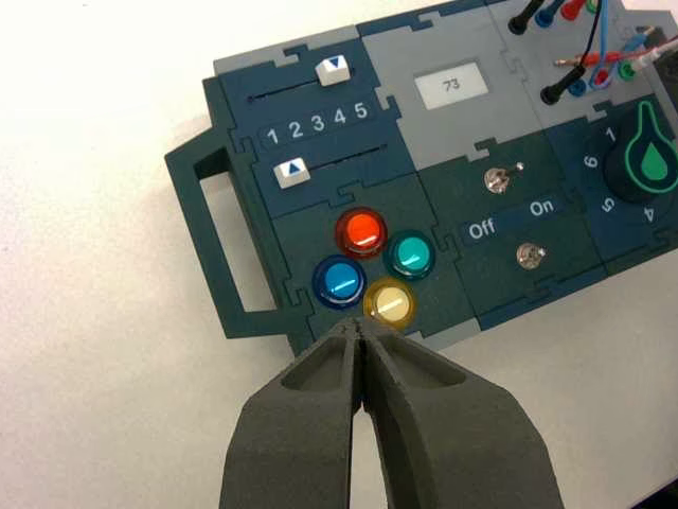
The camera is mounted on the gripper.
depth to the spot at (561, 46) (centimeters): 33.3
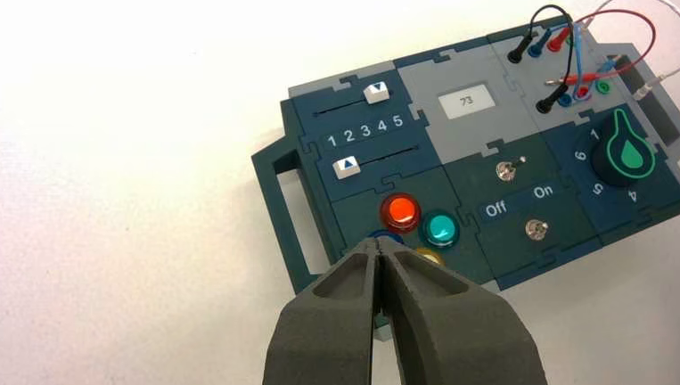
depth to the spot at (28, 218) (centimeters): 37.3
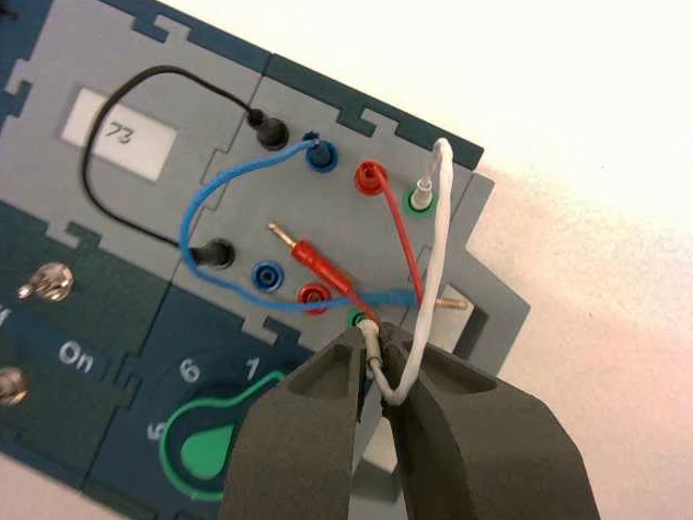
depth to the spot at (187, 324) (centimeters): 20.5
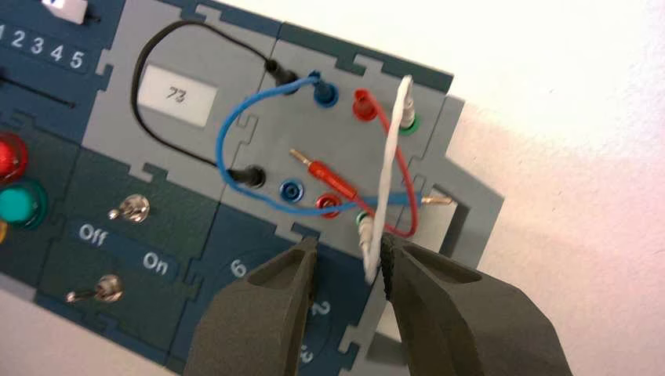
depth to the spot at (521, 30) (centimeters): 24.6
